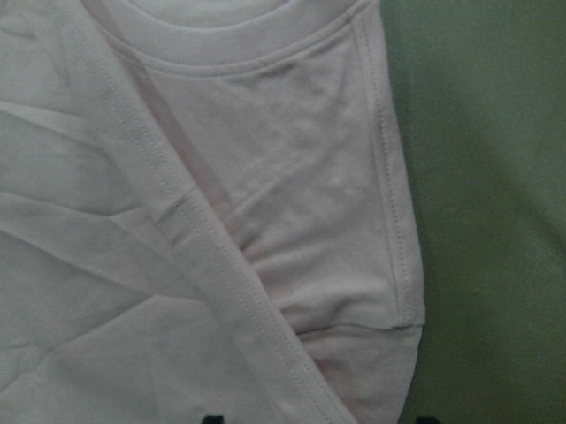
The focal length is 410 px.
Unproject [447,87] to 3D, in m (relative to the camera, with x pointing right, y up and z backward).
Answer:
(0.065, 0.049, -0.162)

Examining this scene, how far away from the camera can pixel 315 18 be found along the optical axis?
0.550 feet

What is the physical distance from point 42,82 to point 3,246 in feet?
0.264

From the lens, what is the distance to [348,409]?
0.171m

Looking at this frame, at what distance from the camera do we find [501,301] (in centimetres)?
16.2

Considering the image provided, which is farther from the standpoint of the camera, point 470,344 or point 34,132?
point 34,132

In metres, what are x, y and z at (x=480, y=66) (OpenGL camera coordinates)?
(0.077, 0.056, -0.160)

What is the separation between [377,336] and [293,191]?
0.070 meters

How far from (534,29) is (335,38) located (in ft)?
0.249

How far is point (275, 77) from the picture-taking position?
17.2cm

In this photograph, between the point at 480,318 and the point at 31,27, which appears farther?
the point at 31,27

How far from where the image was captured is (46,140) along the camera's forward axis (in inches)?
7.43

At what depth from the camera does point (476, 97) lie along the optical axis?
0.160m

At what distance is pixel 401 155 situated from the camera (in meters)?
0.166

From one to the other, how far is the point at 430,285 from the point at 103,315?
145 mm

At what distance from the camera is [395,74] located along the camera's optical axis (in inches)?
6.49

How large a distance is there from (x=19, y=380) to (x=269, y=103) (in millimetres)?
178

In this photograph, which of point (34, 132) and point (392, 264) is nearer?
point (392, 264)

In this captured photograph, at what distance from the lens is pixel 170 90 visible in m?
0.179

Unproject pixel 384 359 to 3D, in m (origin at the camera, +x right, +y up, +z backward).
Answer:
(0.041, -0.062, -0.169)

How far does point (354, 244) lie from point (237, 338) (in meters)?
0.065
